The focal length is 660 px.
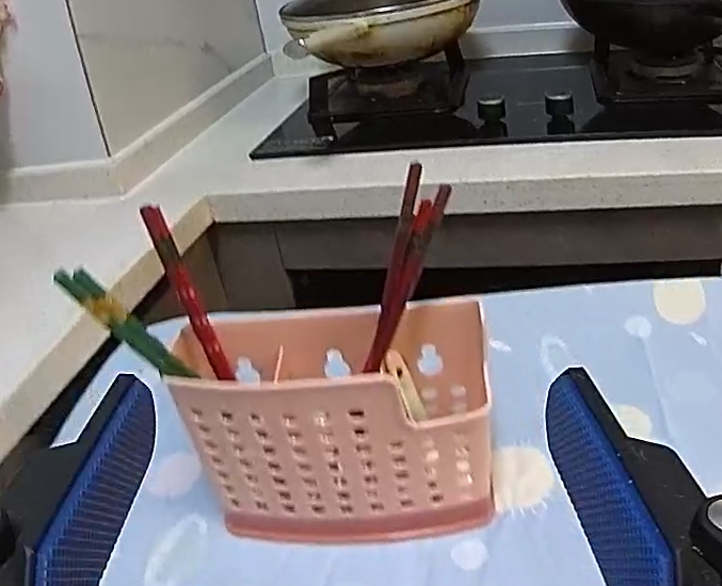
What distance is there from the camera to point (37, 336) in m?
0.58

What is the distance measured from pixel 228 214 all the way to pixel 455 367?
0.50 m

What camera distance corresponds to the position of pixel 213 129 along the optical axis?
3.466 ft

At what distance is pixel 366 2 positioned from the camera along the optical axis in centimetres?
86.5

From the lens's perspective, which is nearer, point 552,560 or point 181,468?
point 552,560

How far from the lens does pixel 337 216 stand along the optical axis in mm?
800

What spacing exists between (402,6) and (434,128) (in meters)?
0.17

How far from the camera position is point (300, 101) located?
3.685ft

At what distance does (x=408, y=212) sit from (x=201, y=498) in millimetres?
267

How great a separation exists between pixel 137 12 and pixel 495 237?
611mm

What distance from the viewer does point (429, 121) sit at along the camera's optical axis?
0.90 meters

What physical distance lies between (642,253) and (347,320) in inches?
18.76

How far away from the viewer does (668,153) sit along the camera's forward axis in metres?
0.70

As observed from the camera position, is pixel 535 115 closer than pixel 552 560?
No

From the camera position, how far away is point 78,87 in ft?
2.61

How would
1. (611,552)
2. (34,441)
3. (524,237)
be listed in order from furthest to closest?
(524,237), (34,441), (611,552)

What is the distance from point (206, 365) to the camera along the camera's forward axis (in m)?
0.42

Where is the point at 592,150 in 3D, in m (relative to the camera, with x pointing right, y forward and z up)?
(0.275, 0.739, 0.164)

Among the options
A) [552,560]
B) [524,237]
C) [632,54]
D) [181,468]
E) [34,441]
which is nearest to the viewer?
[552,560]

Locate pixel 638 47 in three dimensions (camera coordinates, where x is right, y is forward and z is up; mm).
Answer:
(400, 840, 342)

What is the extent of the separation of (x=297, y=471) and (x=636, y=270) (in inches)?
20.96

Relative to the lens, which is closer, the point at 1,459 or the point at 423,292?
the point at 1,459

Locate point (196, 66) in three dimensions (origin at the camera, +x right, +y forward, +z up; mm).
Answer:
(-280, 1052, 380)
